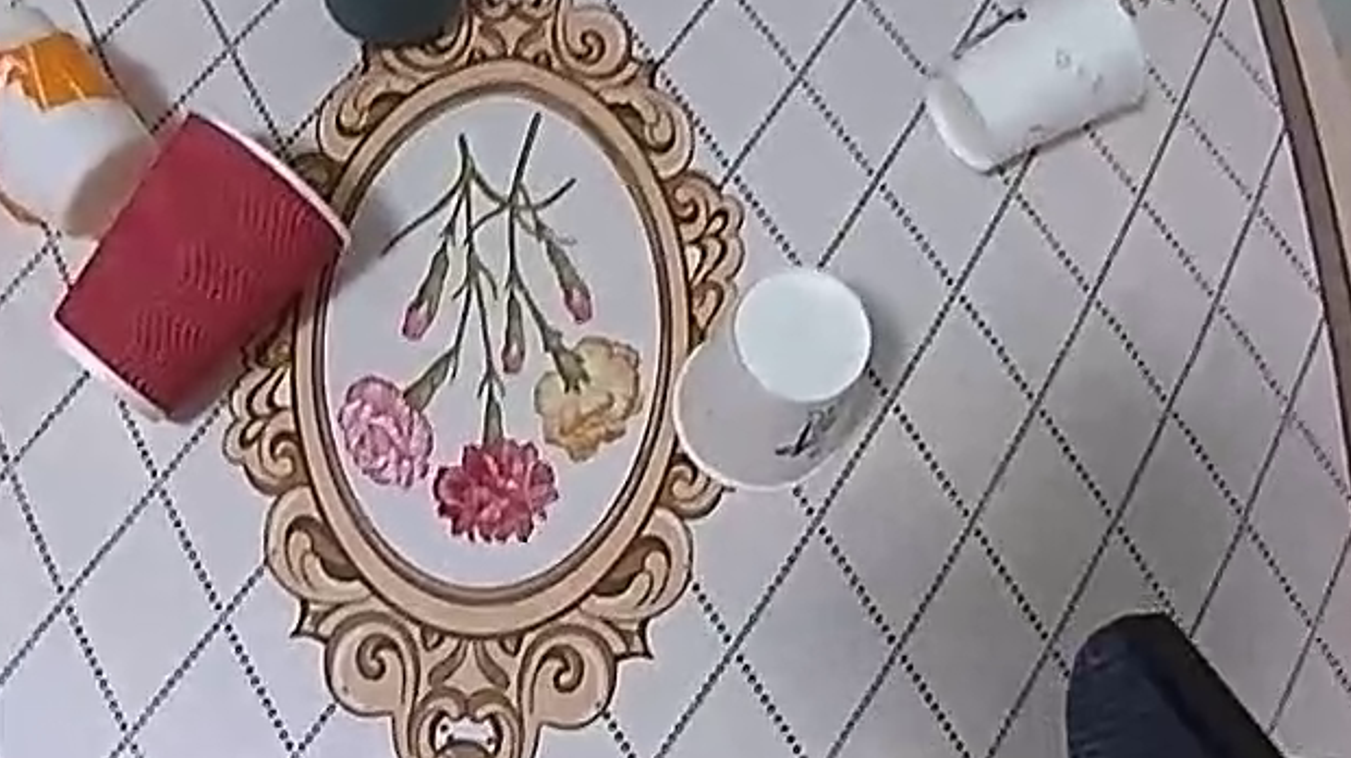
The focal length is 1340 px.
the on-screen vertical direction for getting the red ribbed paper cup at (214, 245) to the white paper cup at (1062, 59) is up
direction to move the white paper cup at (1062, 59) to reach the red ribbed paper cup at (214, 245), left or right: left
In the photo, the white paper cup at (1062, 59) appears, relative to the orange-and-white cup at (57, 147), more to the right.
